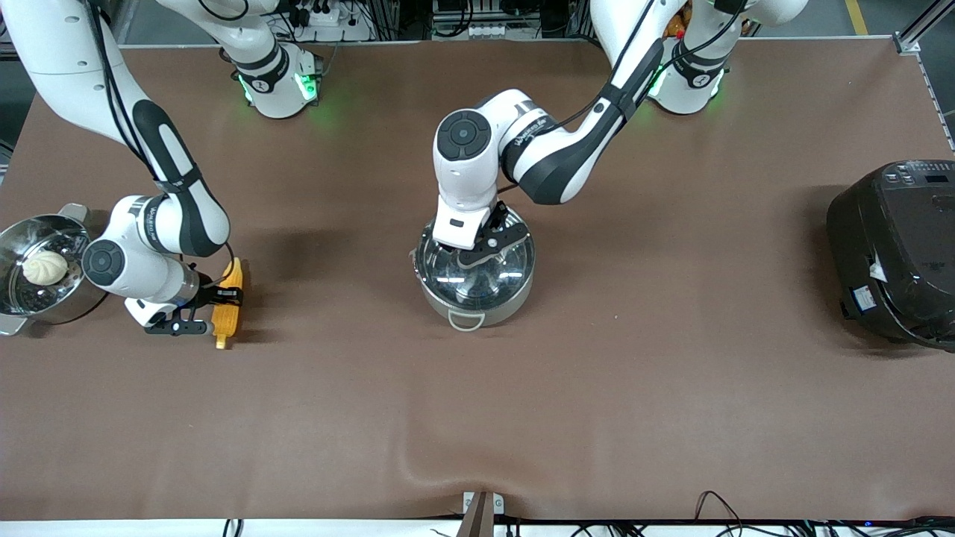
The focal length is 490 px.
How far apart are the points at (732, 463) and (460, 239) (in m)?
0.73
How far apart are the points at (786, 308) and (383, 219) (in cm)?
94.2
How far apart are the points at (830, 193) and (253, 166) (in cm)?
142.5
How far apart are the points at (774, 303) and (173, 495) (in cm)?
132.8
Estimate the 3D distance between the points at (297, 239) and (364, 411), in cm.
44.2
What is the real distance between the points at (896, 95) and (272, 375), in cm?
170.1
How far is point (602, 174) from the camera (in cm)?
120.5
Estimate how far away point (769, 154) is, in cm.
121.9
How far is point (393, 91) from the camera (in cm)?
129.1
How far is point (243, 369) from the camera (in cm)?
105.9
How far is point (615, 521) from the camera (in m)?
0.94
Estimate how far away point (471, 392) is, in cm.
103.2
